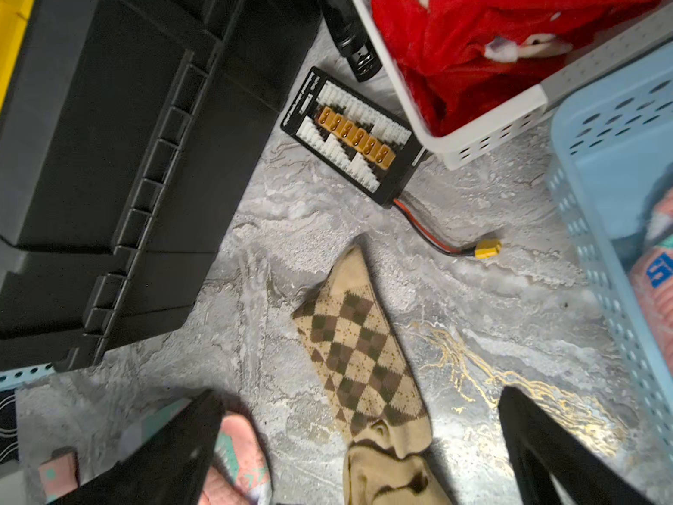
How far must the jaws travel forward to reach the level of the tan-brown argyle sock @ 346,335 (cm)? No need to be exact. Tell me briefly.
Approximately 14 cm.

In which lateral direction, left or right, does the light blue perforated plastic basket @ 647,121 sit relative to the gripper? Tell me briefly.
Right, that's it.

how far do the fingers have to go forward to get to the black connector board @ 366,143
(Unit: cm) No need to be exact. Tell me briefly.
20 cm ahead.

How much should the end effector move right or left, up or down, and forward or back to get to the white basket @ 529,107 (cm)? No need to be exact. Tell me briefly.
9 cm right, 8 cm up and 10 cm forward to get there.

Would the gripper have to move left or right to meet the tan-brown argyle sock @ 346,335? Tell me briefly.
Going by the photo, left.

